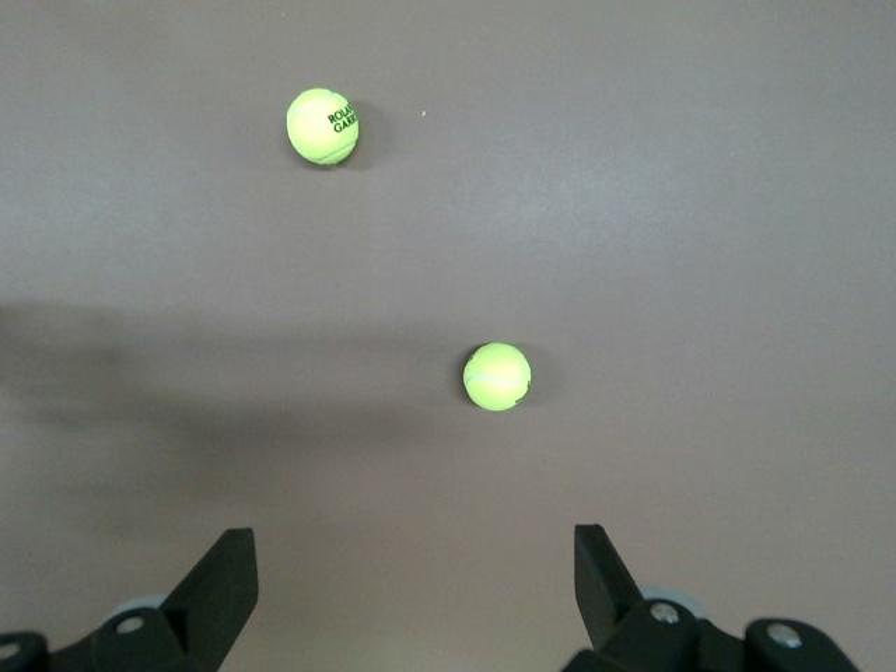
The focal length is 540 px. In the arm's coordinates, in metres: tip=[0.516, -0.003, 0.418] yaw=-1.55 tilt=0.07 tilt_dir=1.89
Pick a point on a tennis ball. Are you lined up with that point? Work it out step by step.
Tennis ball: at (322, 119)
Where the gripper would land: (462, 340)
Gap right in the image ≈ -0.124 m
Gap up in the image ≈ 0.215 m
Image right, in the arm's axes = (cos(yaw), sin(yaw)) = (cos(-1.55), sin(-1.55)) = (0.021, -1.000)
Image up, in the arm's axes = (-sin(yaw), cos(yaw)) = (1.000, 0.021)
Move = gap right × image right + gap up × image up = -0.124 × (0.021, -1.000) + 0.215 × (1.000, 0.021) = (0.212, 0.129) m
Target = tip + move = (0.516, -0.003) + (0.212, 0.129) = (0.728, 0.126) m
Length of the move = √(0.212² + 0.129²) = 0.248 m
Lined up (within 0.02 m)? 0.248 ≥ 0.02, so no
